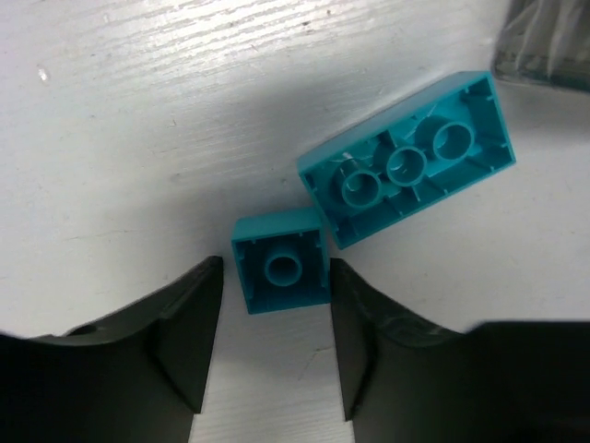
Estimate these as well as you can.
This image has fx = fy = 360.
Distance, point 201,179 to point 438,281, in centimeters? -> 10.9cm.
What is the depth value of point 27,73, in centimeters? -> 12.2cm.
How far do you reckon point 307,130 is from point 450,37, in centimeters? -> 5.7cm.
Could you figure out which of point 438,281 and point 307,130 is farther away? -> Point 438,281.
Checking: how far is point 115,388 from my camera right now, in centimeters? -> 6.2cm.
As seen in the photo, which lies farther from the camera: point 201,179 or point 441,96? -> Point 201,179.
What's the distance from my viewpoint to point 450,37, in centimeters? -> 12.1cm.
